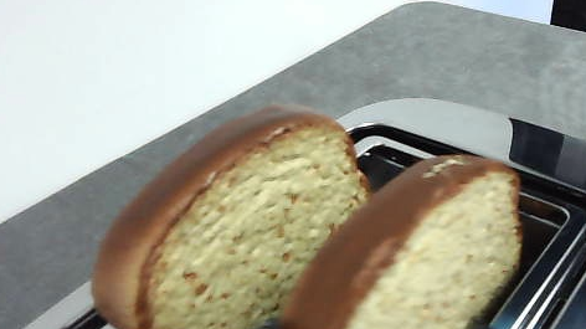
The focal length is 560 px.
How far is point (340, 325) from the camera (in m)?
0.126
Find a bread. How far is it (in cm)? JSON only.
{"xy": [202, 260], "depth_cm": 16.9}
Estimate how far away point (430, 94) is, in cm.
67.7
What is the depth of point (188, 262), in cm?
16.5
